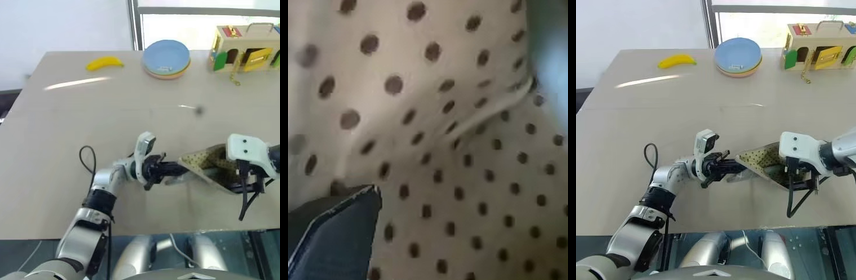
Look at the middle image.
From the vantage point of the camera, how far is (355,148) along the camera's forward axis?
0.10 meters

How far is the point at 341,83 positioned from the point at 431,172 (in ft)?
0.21

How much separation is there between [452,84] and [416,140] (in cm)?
1.6

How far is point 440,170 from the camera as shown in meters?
0.15

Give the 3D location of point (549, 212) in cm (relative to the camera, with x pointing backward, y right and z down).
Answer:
(-15.9, 3.9, 2.3)

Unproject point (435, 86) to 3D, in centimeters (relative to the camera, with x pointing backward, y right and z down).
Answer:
(-11.6, 0.2, -1.2)

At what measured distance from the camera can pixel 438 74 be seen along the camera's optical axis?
0.11 meters

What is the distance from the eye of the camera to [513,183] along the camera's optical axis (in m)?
0.16

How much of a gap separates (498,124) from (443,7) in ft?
0.22

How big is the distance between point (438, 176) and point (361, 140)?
0.05m

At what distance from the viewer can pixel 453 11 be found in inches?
4.07

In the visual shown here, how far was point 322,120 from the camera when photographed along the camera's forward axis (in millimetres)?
89

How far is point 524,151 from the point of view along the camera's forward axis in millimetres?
161

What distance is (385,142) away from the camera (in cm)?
11.0

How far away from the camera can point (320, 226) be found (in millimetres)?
79

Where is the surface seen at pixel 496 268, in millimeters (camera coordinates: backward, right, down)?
(-155, 21, 40)
